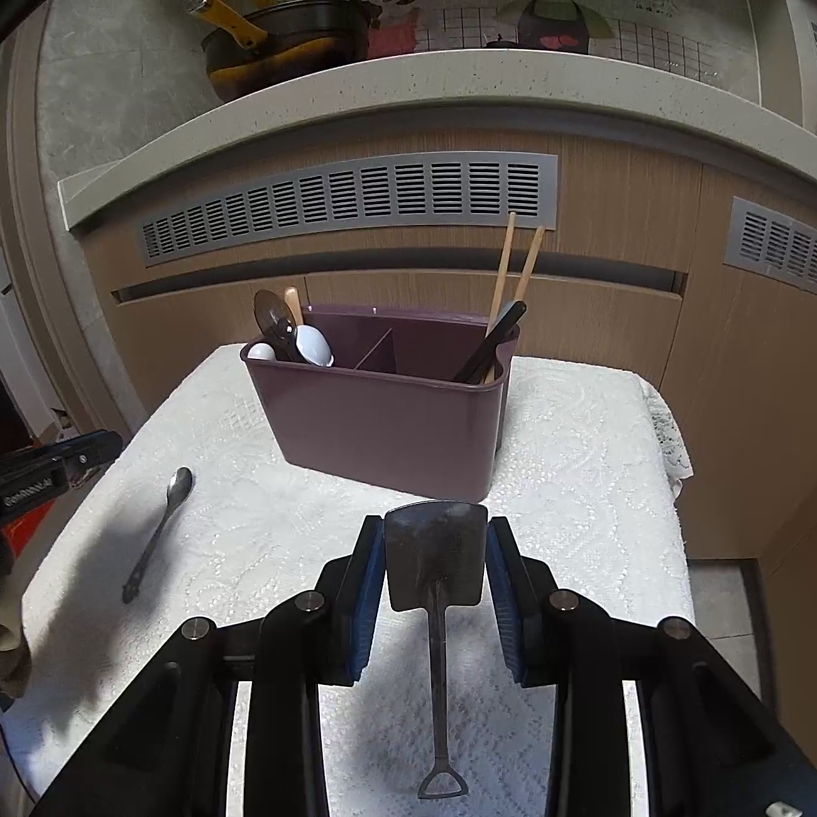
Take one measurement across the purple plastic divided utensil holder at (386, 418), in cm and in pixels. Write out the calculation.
Actual span ≈ 13.1 cm
Edges: (356, 479), (385, 309)
Span in the image = sqrt((385 - 356)^2 + (479 - 309)^2) = 172 px
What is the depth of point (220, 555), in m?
0.242
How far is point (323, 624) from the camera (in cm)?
7.0
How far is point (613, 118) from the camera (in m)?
0.245
